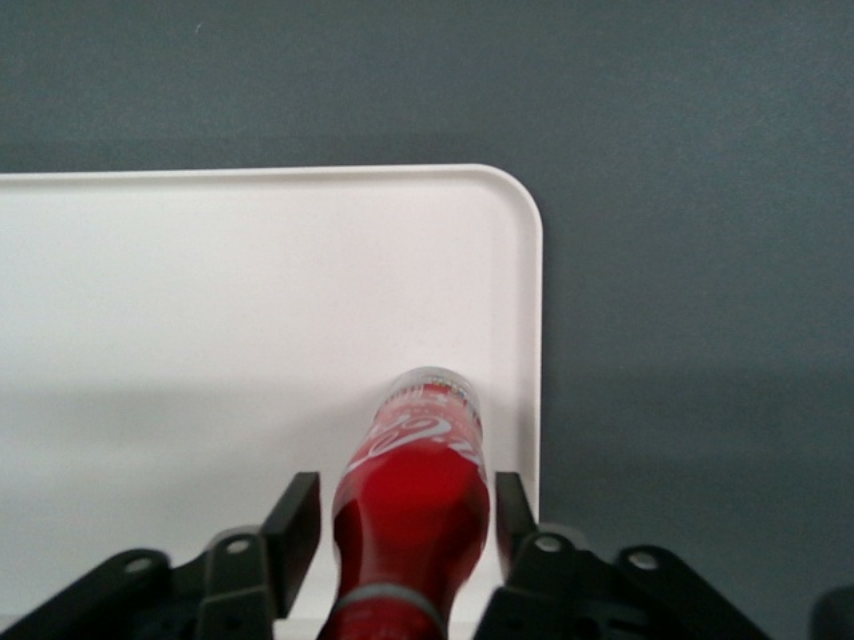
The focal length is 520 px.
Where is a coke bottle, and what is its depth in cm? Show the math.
Pixel: (407, 499)
Opposite edges: (334, 501), (489, 517)
Span in the image = √((489 - 334)² + (517 - 501)²) = 156 px
Physical span ≈ 4.8 cm
Depth = focal length × physical span / span in the image = 520 × 4.8 / 156 = 16.0 cm
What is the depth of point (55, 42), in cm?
26.6
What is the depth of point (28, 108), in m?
0.270
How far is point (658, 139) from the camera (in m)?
0.261
